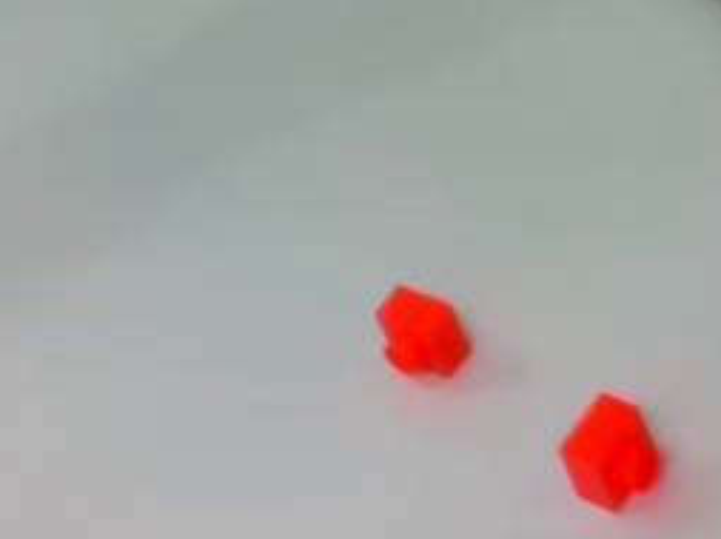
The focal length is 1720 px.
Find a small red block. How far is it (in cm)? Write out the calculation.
Pixel: (614, 460)
Opposite edges: (575, 490), (642, 423)
Size in pixels = sqrt((642 - 575)^2 + (490 - 423)^2) = 95 px
Actual size: about 1.8 cm
Distance from the camera = focal length * actual size / size in pixels = 1720 * 1.8 / 95 = 32.6 cm
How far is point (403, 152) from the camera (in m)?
0.435
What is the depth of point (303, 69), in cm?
47.6
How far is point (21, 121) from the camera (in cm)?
50.5
